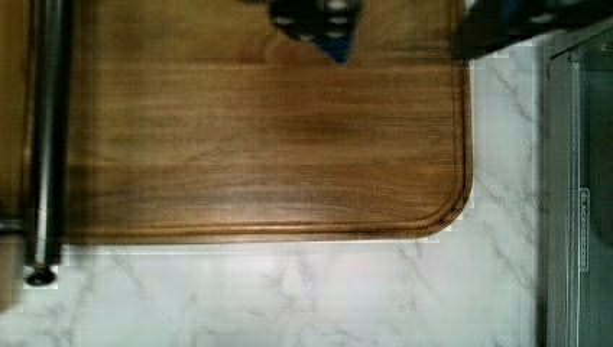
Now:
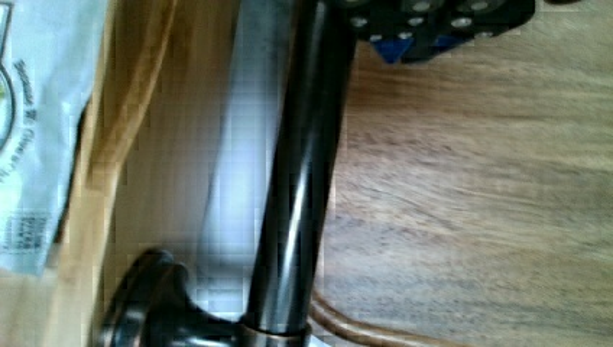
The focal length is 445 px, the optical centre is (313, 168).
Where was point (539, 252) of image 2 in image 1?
[166, 166]
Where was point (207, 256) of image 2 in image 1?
out of view
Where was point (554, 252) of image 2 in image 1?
[175, 165]
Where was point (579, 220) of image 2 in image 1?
[186, 145]
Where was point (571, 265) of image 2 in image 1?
[186, 170]
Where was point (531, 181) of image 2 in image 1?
[156, 127]
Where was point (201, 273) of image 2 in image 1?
out of view
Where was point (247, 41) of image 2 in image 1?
out of view
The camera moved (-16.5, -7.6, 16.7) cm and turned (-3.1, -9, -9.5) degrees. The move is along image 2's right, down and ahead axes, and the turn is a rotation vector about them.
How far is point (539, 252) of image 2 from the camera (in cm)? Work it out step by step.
In image 1: (166, 166)
Lens distortion: small
With the camera's turn undone = (166, 166) rotated by (3.1, 9, 9.5) degrees = (244, 125)
Shift in x = 244 - 539 = -295 px
Pixels from centre = 244 - 313 = -69 px
Depth = (focal length * move right - pixels from centre * move ahead) / shift = (445 * (-16.5) - (-69) * 16.7) / (-295) = (-7342.5 - (-1152.3)) / (-295) = -6190.2 / (-295) = 21.0 cm
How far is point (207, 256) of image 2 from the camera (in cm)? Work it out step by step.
In image 1: out of view, so can't triangulate
Estimated depth ~ 21.7 cm
